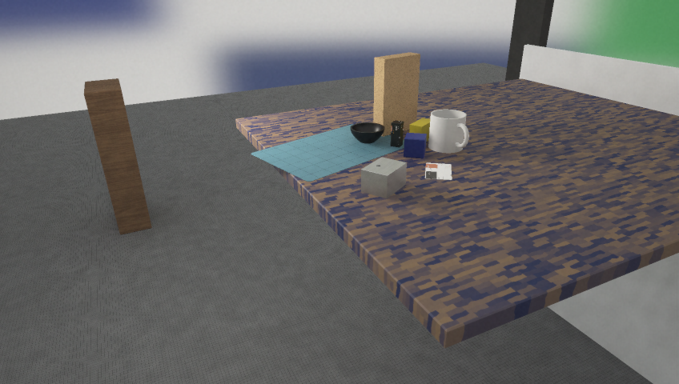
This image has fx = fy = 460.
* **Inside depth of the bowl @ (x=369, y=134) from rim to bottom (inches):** 1.2 inches
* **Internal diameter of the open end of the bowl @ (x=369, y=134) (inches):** 3.0 inches
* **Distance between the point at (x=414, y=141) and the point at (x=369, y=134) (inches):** 4.9 inches
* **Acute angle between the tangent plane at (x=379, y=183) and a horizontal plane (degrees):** 90 deg
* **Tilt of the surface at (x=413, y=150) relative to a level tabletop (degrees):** 90 deg
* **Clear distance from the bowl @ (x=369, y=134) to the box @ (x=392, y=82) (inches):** 0.4 inches
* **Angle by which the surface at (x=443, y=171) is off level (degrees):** 0 deg
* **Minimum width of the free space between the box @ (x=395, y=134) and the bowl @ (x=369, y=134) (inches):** 0.9 inches
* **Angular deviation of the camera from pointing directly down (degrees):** 64 deg
